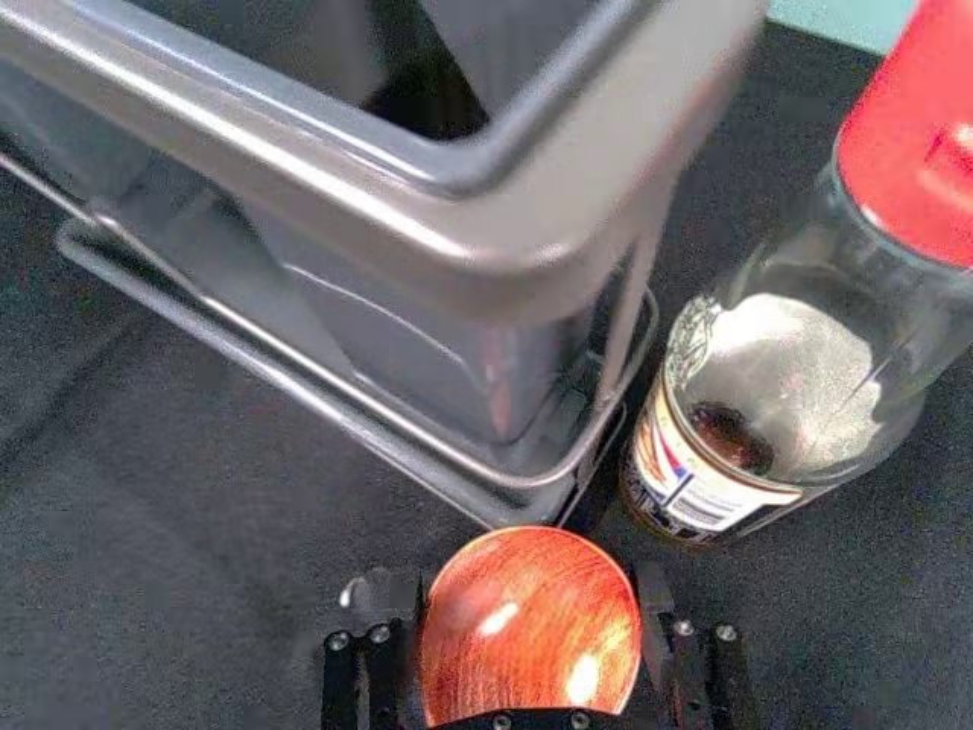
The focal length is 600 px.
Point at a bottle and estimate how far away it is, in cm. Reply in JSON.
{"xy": [795, 376], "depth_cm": 10.1}
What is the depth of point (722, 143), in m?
0.275
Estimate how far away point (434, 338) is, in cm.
10.7
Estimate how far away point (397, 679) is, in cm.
12.5
